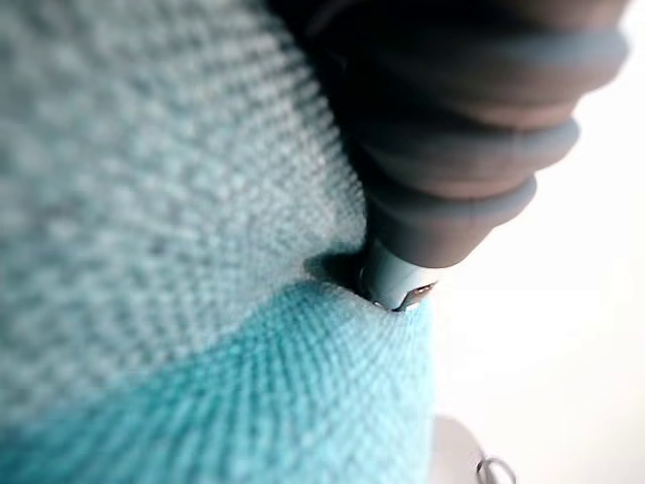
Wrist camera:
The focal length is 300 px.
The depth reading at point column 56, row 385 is 2.3 inches.
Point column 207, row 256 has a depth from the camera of 3.2 inches.
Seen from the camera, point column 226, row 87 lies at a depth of 2.9 inches.
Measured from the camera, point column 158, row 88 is 2.5 inches away.
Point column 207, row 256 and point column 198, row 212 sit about 0.5 inches from each other.
